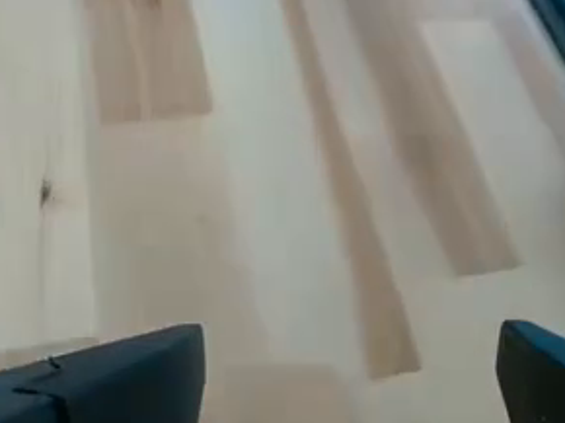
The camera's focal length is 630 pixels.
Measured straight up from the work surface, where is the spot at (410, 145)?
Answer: 0 mm.
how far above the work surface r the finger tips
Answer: 68 mm.
